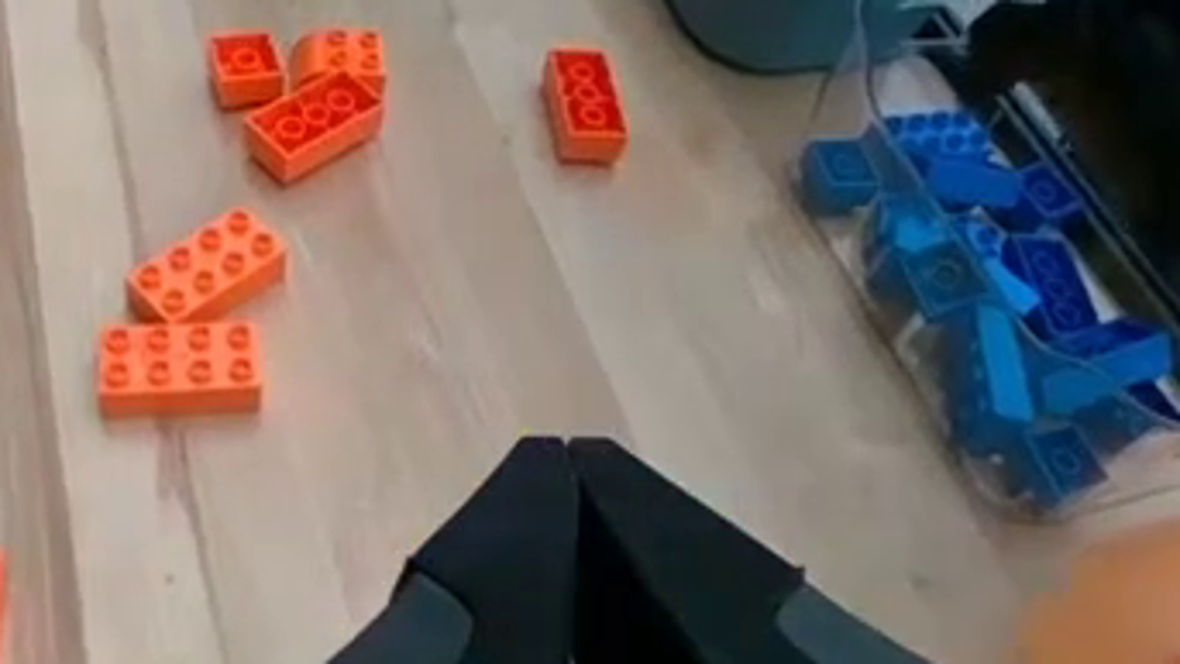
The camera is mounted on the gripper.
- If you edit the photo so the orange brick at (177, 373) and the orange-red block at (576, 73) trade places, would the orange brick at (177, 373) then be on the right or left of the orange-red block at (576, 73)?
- right
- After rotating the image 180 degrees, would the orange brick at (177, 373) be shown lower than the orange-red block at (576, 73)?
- no
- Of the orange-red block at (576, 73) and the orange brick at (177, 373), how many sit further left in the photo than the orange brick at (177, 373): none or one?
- none
